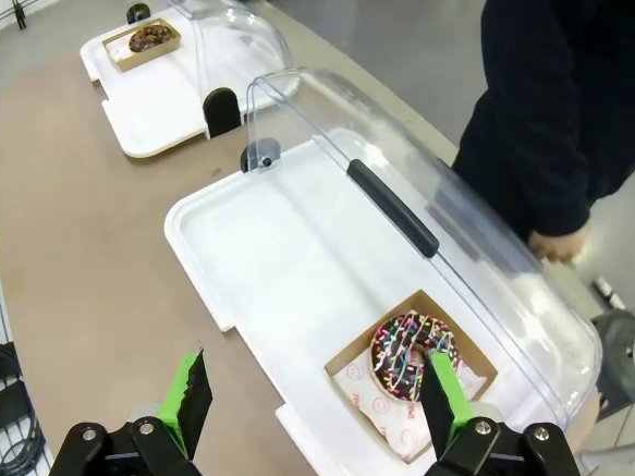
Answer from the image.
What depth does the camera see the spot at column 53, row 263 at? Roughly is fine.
It's roughly 44 centimetres from the lens.

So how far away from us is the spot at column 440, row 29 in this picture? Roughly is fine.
It's 256 centimetres away.

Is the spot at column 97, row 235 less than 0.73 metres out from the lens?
yes

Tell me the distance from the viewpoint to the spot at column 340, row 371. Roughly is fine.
Around 38 centimetres.

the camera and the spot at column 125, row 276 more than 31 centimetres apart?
yes

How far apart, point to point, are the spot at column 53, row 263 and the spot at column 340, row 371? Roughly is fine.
Best guess: 39 centimetres.

